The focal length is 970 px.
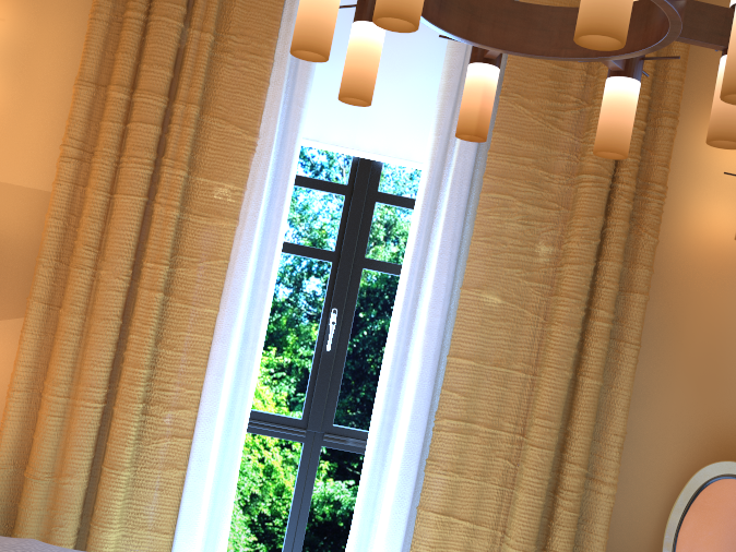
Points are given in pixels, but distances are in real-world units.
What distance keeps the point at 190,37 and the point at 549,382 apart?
6.43 feet

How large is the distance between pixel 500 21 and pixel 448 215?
1.50 m

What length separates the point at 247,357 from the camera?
12.7 ft

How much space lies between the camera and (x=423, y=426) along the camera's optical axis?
3.87 m

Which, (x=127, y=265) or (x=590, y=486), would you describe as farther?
(x=590, y=486)

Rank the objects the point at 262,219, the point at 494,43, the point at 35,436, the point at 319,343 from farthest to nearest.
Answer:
the point at 319,343
the point at 262,219
the point at 35,436
the point at 494,43

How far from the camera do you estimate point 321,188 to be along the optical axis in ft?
14.0

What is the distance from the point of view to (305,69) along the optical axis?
391 centimetres

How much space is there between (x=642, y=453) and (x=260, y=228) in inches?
73.2

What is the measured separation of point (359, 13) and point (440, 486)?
2106 mm

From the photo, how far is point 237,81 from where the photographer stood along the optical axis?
150 inches

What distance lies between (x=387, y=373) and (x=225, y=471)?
0.76 meters

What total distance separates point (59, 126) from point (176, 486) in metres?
1.53

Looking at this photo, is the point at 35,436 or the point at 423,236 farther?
the point at 423,236

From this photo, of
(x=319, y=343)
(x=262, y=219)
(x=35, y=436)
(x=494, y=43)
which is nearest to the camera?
(x=494, y=43)

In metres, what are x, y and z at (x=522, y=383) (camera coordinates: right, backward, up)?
(0.62, -3.94, -0.43)

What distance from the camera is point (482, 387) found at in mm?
3925

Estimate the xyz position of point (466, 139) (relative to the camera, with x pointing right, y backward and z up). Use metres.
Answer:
(0.27, -2.68, 0.38)

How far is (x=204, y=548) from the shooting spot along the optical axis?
3.84 m

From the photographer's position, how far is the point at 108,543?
364cm

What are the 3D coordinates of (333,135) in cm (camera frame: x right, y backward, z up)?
(-15, -424, 62)

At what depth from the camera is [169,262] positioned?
12.4 feet
